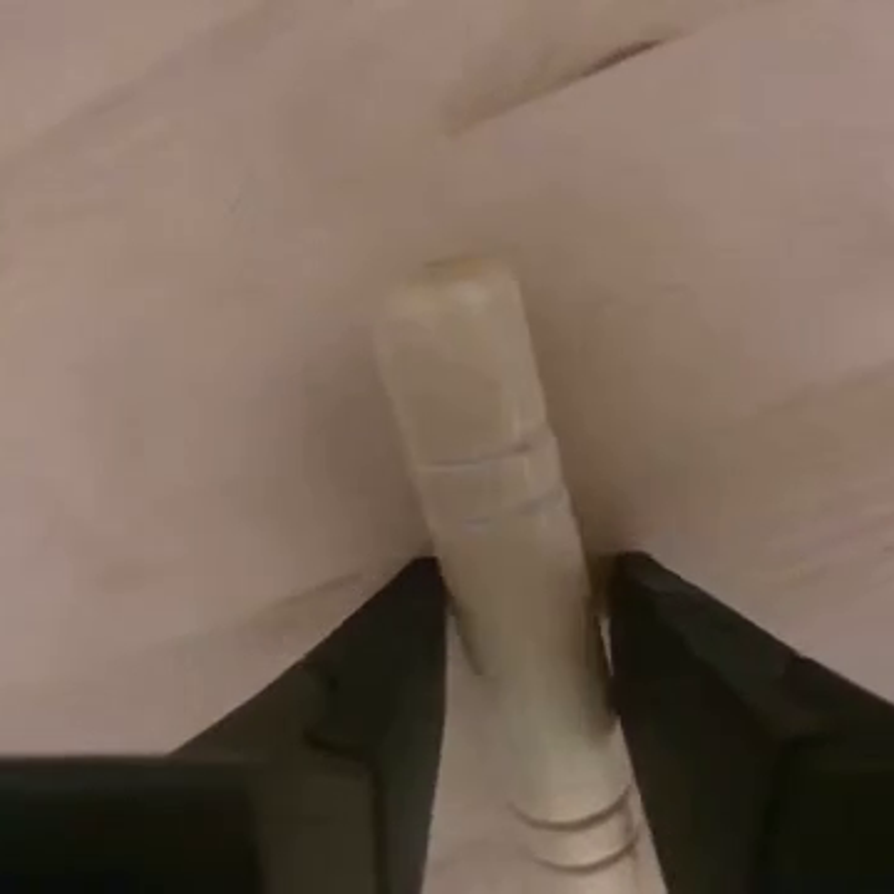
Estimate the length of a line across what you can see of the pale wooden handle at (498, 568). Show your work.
Physical size: about 1.5 cm
Endpoints: (449, 581), (579, 549)
Size in pixels = sqrt((579 - 449)^2 + (581 - 549)^2) = 134 px
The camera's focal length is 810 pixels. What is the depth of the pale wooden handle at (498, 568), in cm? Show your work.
Depth = focal length * physical size / size in pixels = 810 * 1.5 / 134 = 9.1 cm
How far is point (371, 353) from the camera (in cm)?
9.8
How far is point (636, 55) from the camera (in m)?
0.090
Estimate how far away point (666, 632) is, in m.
0.083
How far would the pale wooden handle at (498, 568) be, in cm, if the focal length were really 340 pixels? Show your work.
Depth = focal length * physical size / size in pixels = 340 * 1.5 / 134 = 3.8 cm
